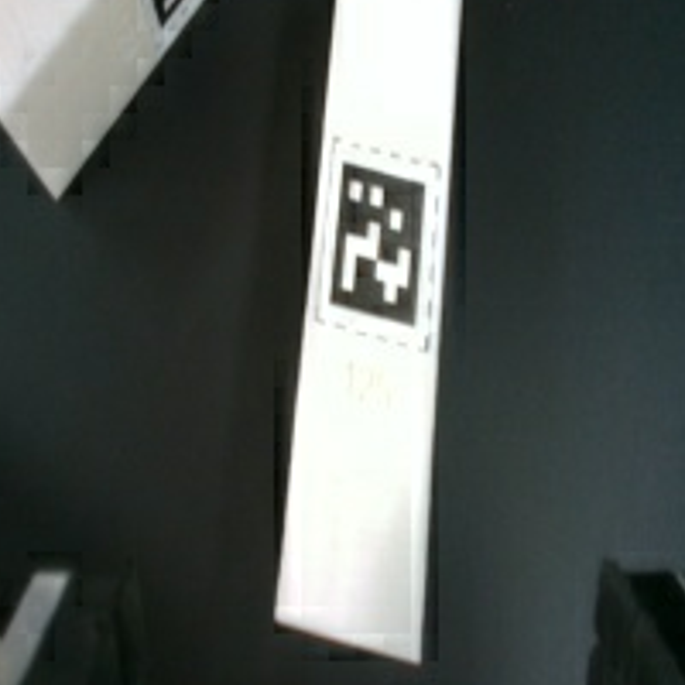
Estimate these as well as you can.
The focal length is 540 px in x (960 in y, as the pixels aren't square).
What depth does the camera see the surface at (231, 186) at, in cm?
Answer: about 15.7 centimetres
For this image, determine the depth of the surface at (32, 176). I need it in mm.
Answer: about 154 millimetres
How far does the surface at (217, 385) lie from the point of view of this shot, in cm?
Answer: about 14.9 centimetres
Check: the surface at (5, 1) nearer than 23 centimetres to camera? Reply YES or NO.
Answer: YES
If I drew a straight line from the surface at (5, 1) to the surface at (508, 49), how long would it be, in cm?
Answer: about 13.9 centimetres
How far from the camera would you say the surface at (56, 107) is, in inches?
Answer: about 5.4 inches
